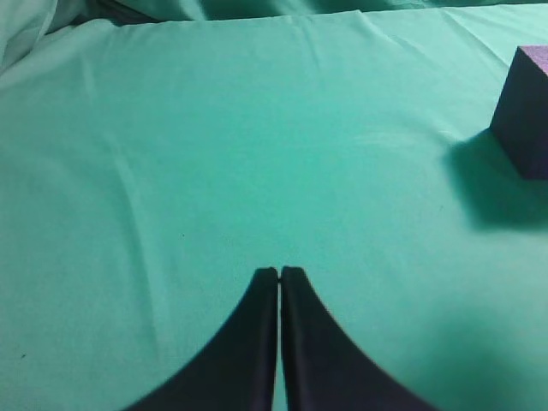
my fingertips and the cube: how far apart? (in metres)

0.301 m

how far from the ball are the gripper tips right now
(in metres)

No ball in this image

